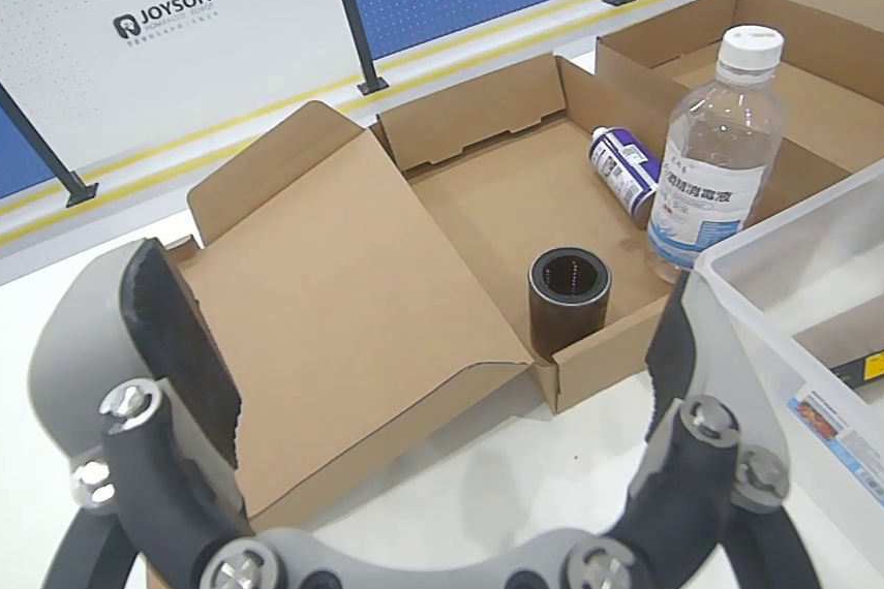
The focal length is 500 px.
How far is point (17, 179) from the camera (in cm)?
219.6
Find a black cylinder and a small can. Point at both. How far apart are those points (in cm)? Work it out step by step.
Black cylinder: pixel (569, 279), depth ≈ 32.5 cm
Small can: pixel (619, 157), depth ≈ 42.5 cm
Offset in the image plane ≈ 12.3 cm
Depth offset = 42.5 − 32.5 = 10.0 cm
Distance = √(offset in the image plane² + depth offset²) = √(12.3² + 10.0²) = 15.9 cm
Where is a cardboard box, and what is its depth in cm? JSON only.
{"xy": [876, 66], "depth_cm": 47.0}
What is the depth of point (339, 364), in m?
0.336
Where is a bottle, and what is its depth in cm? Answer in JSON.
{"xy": [725, 134], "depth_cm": 28.1}
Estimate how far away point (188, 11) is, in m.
2.053
